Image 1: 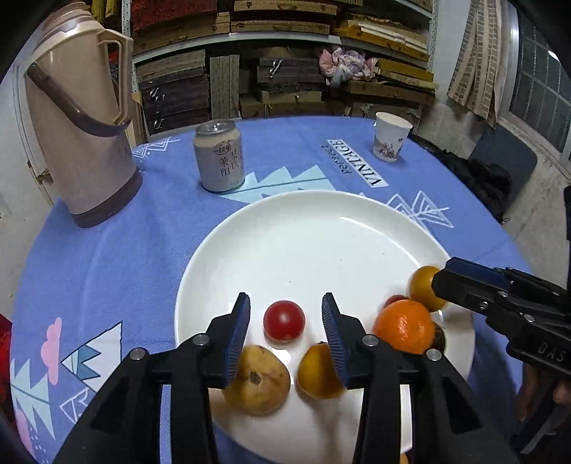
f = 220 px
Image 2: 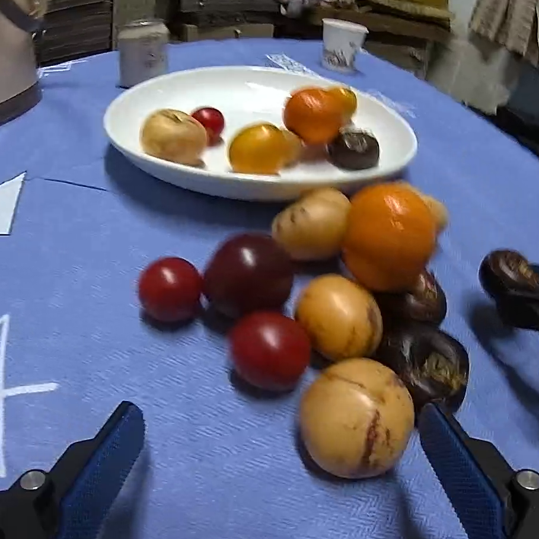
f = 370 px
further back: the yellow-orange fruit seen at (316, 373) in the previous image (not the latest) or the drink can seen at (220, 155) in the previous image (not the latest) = drink can
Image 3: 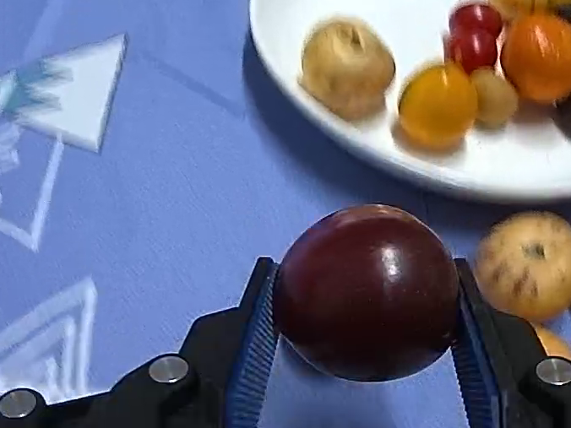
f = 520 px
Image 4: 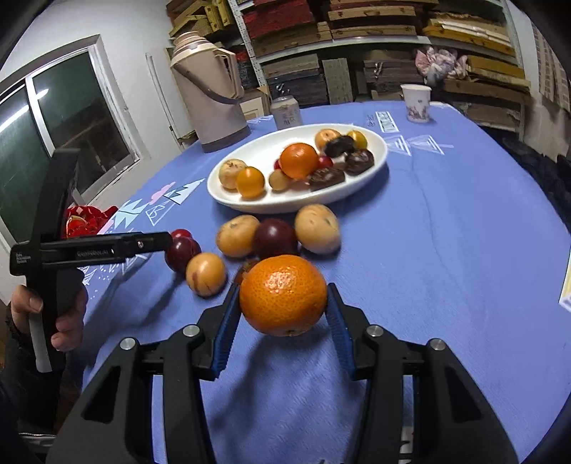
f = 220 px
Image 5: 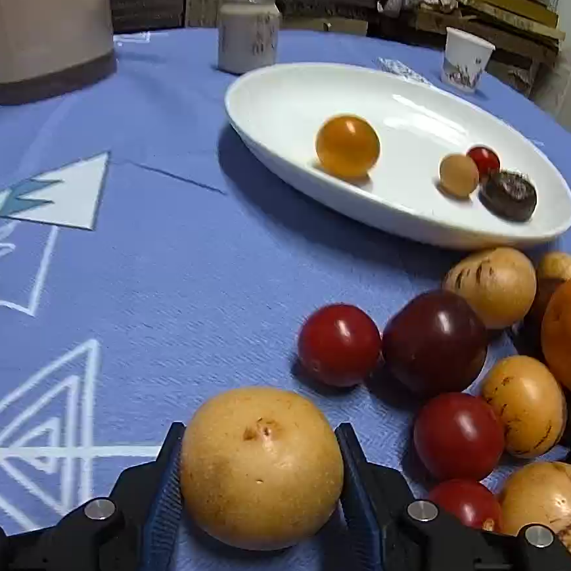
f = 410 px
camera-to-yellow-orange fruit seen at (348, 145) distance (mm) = 207
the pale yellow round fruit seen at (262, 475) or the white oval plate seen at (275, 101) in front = pale yellow round fruit
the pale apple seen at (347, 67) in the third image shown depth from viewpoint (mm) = 234
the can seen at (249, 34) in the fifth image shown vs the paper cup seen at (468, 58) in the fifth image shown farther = paper cup
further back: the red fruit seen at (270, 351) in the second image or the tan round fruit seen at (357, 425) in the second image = red fruit
